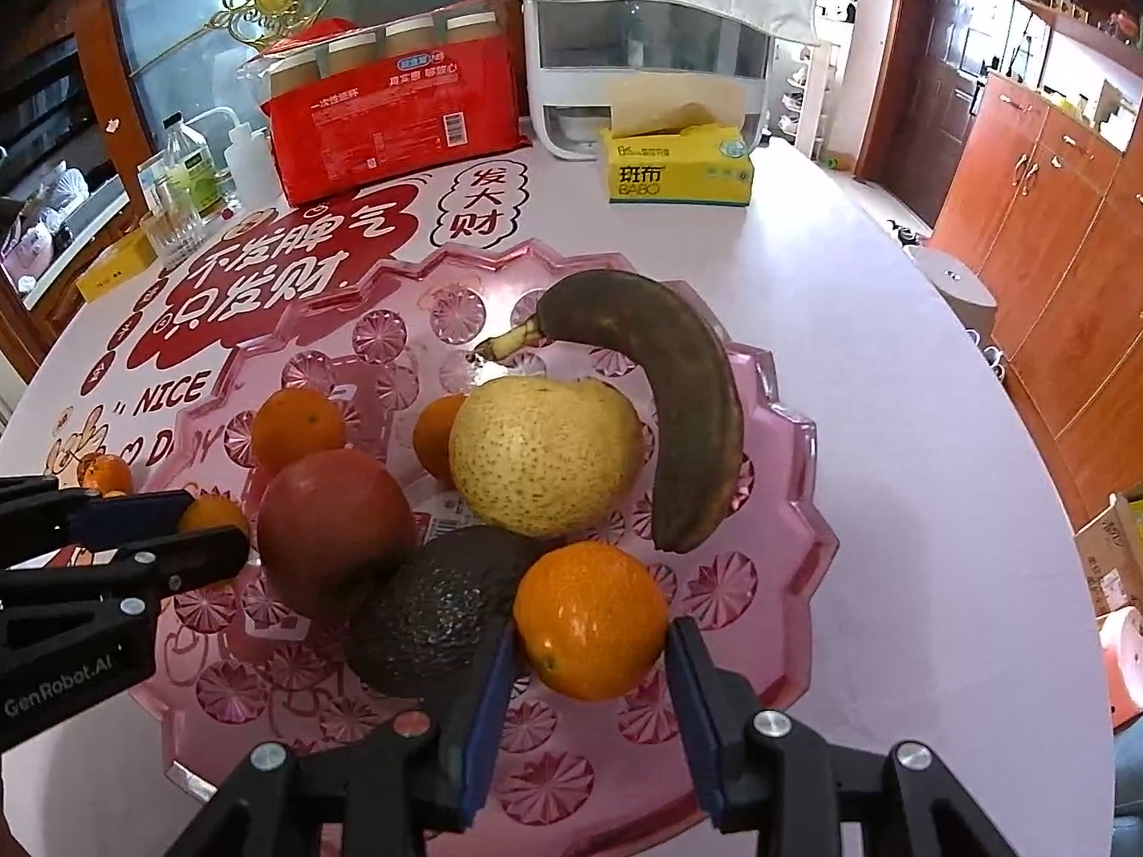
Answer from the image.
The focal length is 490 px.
The bottle near (250, 162) sits 16.2 inches from the camera.
The real-world width of the small orange near (589, 611) is close to 1.4 inches.
In camera coordinates, the pink tray near (589, 781) has a depth of 4.9 inches.
The distance between the lens and the avocado near (416, 632) is 5.7 inches.
